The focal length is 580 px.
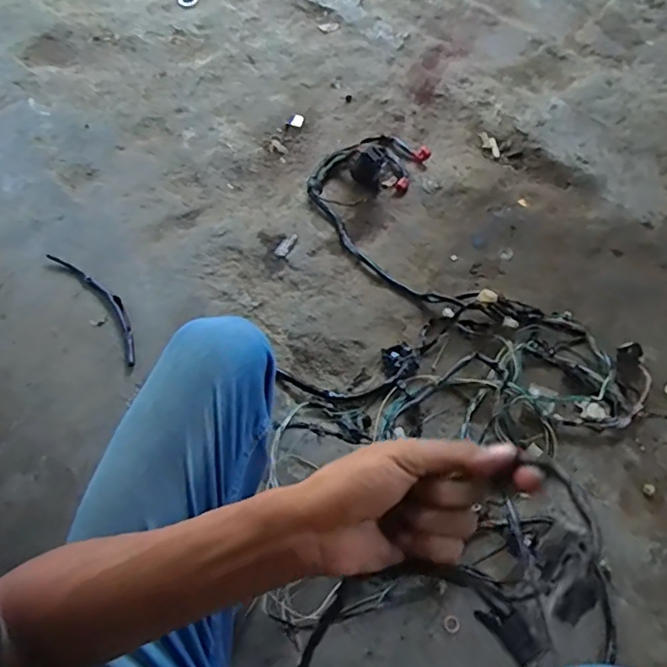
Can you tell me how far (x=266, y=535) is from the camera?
0.36m

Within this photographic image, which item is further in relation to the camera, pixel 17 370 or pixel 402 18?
pixel 402 18

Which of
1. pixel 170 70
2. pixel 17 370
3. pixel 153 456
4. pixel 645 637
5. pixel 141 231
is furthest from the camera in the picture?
pixel 170 70

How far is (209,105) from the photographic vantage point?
48.65 inches

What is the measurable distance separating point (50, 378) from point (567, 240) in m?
0.93

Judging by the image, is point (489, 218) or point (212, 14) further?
point (212, 14)

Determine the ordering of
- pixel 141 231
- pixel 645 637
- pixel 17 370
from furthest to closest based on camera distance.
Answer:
pixel 141 231
pixel 17 370
pixel 645 637

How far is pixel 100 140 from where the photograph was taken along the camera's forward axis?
117.2 centimetres

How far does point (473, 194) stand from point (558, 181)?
0.590 ft

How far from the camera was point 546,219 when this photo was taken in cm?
111.5

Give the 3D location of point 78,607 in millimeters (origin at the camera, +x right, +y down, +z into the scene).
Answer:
(-172, 185, 393)

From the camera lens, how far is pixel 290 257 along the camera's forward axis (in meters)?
1.06

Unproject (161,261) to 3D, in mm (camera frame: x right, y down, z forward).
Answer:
(-302, -126, 1021)

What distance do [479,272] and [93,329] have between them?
0.68 m

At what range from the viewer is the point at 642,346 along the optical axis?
966 mm

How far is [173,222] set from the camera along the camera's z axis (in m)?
1.07

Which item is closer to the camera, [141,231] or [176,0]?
[141,231]

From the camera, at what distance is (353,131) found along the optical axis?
1.22 m

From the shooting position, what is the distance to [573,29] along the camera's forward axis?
1388 mm

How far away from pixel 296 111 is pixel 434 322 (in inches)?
22.54

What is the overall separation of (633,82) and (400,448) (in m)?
1.27

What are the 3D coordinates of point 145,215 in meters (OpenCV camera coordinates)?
(-0.345, -0.217, 1.065)

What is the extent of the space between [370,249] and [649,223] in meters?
0.53
